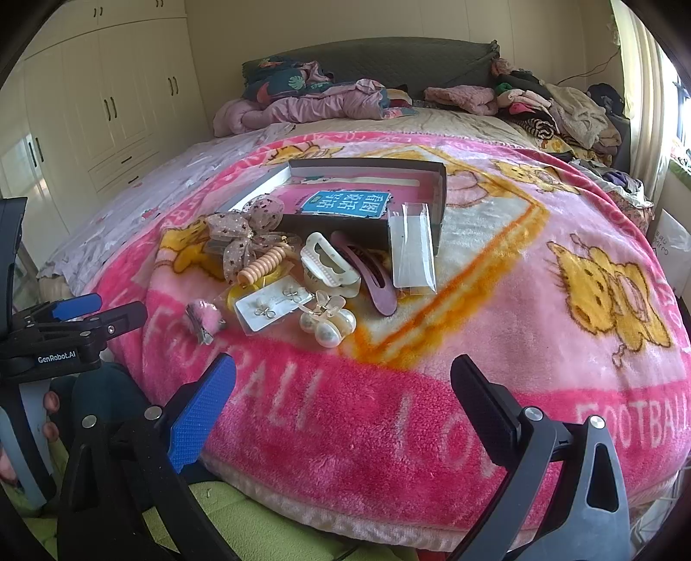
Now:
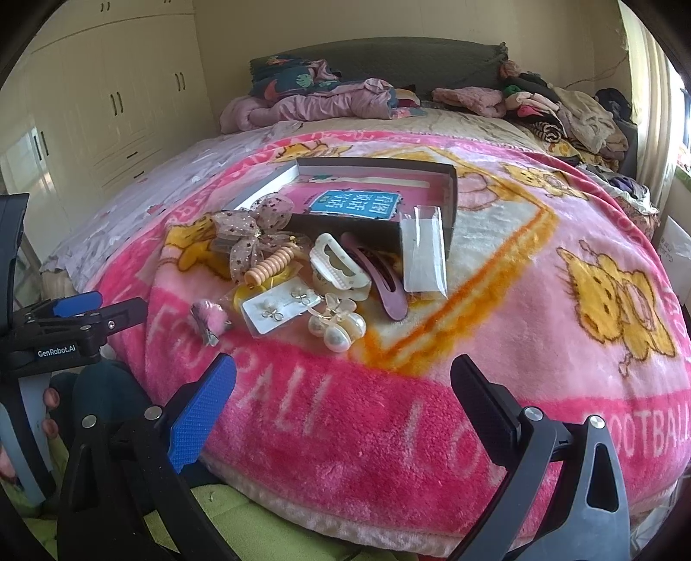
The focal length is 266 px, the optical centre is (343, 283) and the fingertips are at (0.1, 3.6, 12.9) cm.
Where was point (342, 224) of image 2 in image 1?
[333, 223]
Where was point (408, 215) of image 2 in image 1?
[396, 212]
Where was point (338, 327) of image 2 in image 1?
[329, 323]
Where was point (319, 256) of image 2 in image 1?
[309, 255]
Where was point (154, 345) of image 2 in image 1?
[151, 346]
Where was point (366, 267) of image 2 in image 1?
[355, 265]
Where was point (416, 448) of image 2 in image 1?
[406, 440]
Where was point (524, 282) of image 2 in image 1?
[513, 276]
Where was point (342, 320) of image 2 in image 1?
[332, 316]
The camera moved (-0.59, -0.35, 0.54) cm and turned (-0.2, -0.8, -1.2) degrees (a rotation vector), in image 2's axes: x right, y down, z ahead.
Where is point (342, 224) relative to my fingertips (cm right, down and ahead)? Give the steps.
Match in image 1: (333, 223)
Lens distortion: small
Corrected for the turn = (333, 223) rotated by (0.2, 0.8, 1.2) degrees = (338, 222)
Shift in x = 338 − 342 = -4 px, too small to triangulate
Estimated depth ≈ 28.1 cm
Right of the camera ≈ 0.0 cm
Down from the camera ≈ -6.4 cm
Offset = (right, down, depth) − fingertips = (0.0, -6.4, 28.1) − (0.1, 3.6, 12.9) = (-0.1, -10.0, 15.2) cm
Between the fingers? no
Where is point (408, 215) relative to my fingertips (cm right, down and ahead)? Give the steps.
Match in image 1: (396, 212)
Lens distortion: small
Corrected for the turn = (396, 212) rotated by (0.2, 0.8, 1.2) degrees = (401, 212)
Shift in x = 401 − 408 = -7 px, too small to triangulate
Estimated depth ≈ 24.6 cm
Right of the camera ≈ 6.4 cm
Down from the camera ≈ -6.7 cm
Offset = (right, down, depth) − fingertips = (6.4, -6.7, 24.6) − (0.1, 3.6, 12.9) = (6.3, -10.3, 11.7) cm
Between the fingers? no
